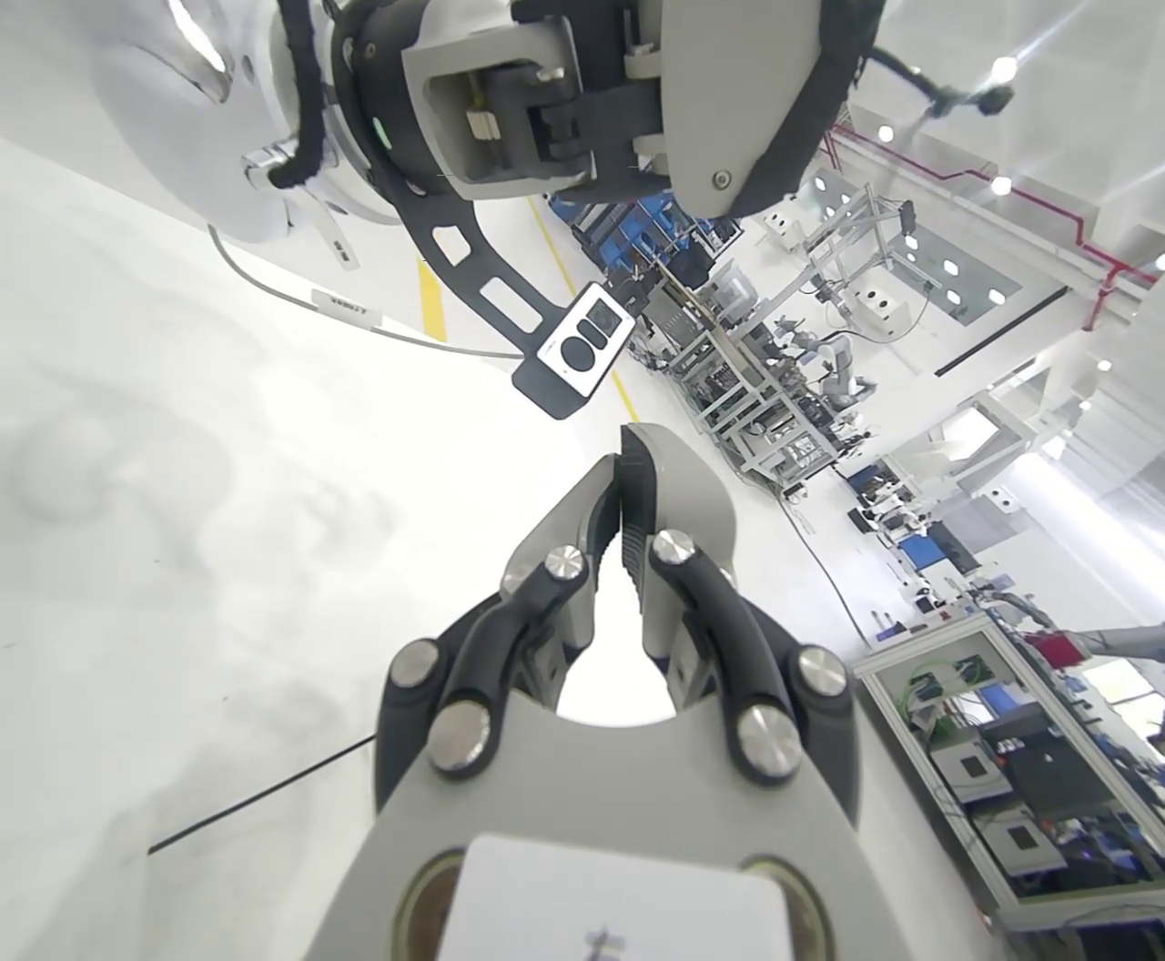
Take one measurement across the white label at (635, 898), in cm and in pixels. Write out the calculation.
Real span ≈ 3.5 cm
Endpoints: (455, 898), (783, 898)
Span in the image = 783 - 455 = 328 px
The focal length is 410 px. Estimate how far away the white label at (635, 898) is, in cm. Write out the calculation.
Depth = focal length · real span / span in the image = 410 · 3.5 / 328 = 4.4 cm
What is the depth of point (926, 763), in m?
2.393
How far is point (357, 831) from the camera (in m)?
0.205
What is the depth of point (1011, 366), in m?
5.248
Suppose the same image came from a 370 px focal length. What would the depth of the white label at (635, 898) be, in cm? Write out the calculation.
Depth = focal length · real span / span in the image = 370 · 3.5 / 328 = 3.9 cm
